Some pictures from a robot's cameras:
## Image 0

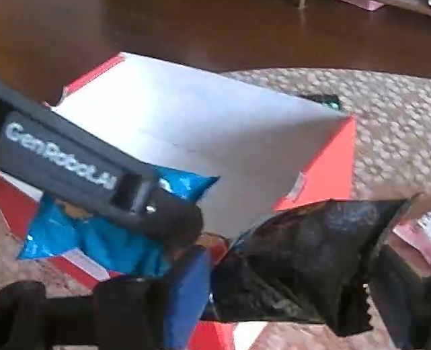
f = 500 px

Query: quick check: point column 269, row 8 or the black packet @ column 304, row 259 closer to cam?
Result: The black packet @ column 304, row 259
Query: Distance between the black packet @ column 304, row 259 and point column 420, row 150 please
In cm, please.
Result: 45.9 centimeters
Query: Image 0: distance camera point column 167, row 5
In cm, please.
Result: 226.6 centimeters
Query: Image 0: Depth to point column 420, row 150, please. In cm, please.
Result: 53.2 centimeters
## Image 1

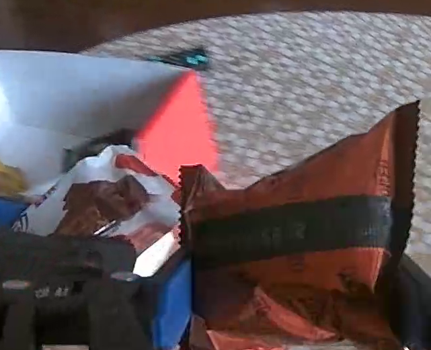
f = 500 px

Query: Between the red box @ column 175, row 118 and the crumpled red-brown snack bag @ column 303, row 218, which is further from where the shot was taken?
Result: The red box
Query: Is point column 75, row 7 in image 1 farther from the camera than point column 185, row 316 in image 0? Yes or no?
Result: Yes
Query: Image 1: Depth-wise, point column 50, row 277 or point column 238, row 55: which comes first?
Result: Point column 50, row 277
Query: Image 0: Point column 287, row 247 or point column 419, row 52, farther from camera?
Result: Point column 419, row 52
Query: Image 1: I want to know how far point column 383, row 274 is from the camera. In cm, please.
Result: 11.0 centimeters
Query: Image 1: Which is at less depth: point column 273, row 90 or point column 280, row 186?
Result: Point column 280, row 186
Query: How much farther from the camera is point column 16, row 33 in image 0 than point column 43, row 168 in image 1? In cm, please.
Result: 174.7 centimeters
